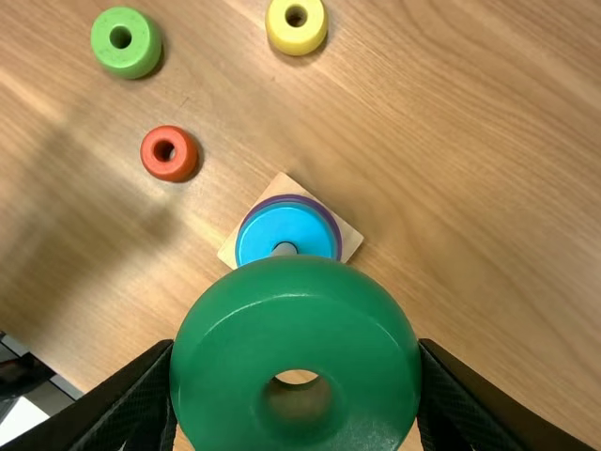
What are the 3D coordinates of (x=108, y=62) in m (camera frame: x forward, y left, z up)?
(0.283, 0.146, 0.129)

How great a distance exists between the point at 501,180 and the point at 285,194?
17.9 cm

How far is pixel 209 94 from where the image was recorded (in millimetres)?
301

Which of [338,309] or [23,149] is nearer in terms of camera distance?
[338,309]

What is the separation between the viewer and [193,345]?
0.076 m

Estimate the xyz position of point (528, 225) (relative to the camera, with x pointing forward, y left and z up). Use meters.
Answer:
(0.297, -0.192, 0.002)

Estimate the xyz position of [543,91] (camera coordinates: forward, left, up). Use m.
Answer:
(0.292, -0.202, 0.110)

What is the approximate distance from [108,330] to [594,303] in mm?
410

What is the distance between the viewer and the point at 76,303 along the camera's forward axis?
31.1 centimetres

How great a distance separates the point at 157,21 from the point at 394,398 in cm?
33.4

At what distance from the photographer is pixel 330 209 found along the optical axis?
302mm

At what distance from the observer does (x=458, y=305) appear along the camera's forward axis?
0.302m

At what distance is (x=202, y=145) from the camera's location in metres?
0.303

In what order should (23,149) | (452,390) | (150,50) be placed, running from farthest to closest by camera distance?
(23,149), (150,50), (452,390)

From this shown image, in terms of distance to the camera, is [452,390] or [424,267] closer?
[452,390]

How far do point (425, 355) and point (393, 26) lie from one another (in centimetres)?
28.9

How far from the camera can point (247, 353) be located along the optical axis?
75mm

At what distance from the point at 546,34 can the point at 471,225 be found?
0.537 feet

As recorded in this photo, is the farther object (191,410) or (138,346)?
(138,346)

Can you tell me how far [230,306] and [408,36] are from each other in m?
0.298

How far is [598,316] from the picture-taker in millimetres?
299

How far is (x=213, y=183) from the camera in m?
0.304

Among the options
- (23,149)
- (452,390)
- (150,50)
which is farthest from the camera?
(23,149)
